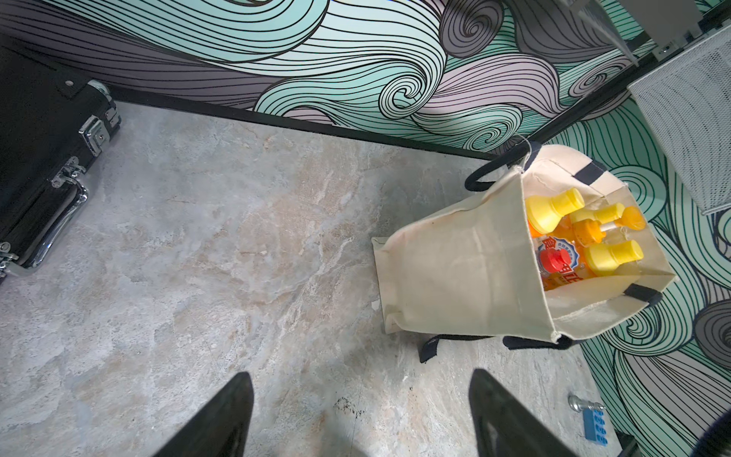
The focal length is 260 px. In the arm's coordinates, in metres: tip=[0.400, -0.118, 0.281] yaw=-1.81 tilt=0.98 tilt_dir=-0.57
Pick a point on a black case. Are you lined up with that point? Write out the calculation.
Black case: at (59, 116)
Going straight down, the gripper lands at: (264, 366)
Offset right in the picture: about -0.241 m
Offset up in the picture: about 0.218 m
Picture right, in the arm's axes = (cos(yaw), sin(yaw)) = (cos(-1.81), sin(-1.81)) = (-0.237, -0.972)
Picture up, in the arm's axes = (-sin(yaw), cos(yaw)) = (0.972, -0.237)
Move = offset right * picture right + offset up * picture up = -0.241 * (-0.237, -0.972) + 0.218 * (0.972, -0.237) = (0.269, 0.183) m
Target = tip + move = (0.400, -0.118) + (0.269, 0.183) = (0.669, 0.065) m
Length of the move = sqrt(0.269^2 + 0.183^2) = 0.325 m
Lined up (within 0.02 m)? 0.325 >= 0.02, so no
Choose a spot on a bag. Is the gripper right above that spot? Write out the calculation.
Bag: at (458, 264)
Going straight down, the gripper lands at: (264, 366)
Offset right in the picture: about 0.172 m
Offset up in the picture: about 0.097 m
Picture right, in the arm's axes = (cos(yaw), sin(yaw)) = (cos(-1.81), sin(-1.81)) = (-0.237, -0.972)
Picture up, in the arm's axes = (-sin(yaw), cos(yaw)) = (0.972, -0.237)
Move = offset right * picture right + offset up * picture up = 0.172 * (-0.237, -0.972) + 0.097 * (0.972, -0.237) = (0.054, -0.190) m
Target = tip + move = (0.400, -0.118) + (0.054, -0.190) = (0.454, -0.308) m
Length of the move = sqrt(0.054^2 + (-0.190)^2) = 0.198 m
Lined up (within 0.02 m)? 0.198 >= 0.02, so no
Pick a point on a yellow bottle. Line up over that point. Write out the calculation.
Yellow bottle: at (546, 210)
Going straight down, the gripper lands at: (264, 366)
Offset right in the picture: about 0.319 m
Offset up in the picture: about 0.180 m
Picture right, in the arm's axes = (cos(yaw), sin(yaw)) = (cos(-1.81), sin(-1.81)) = (-0.237, -0.972)
Picture up, in the arm's axes = (-sin(yaw), cos(yaw)) = (0.972, -0.237)
Move = offset right * picture right + offset up * picture up = 0.319 * (-0.237, -0.972) + 0.180 * (0.972, -0.237) = (0.099, -0.353) m
Target = tip + move = (0.400, -0.118) + (0.099, -0.353) = (0.499, -0.471) m
Length of the move = sqrt(0.099^2 + (-0.353)^2) = 0.367 m
Lined up before moving (within 0.02 m)? 0.367 >= 0.02, so no
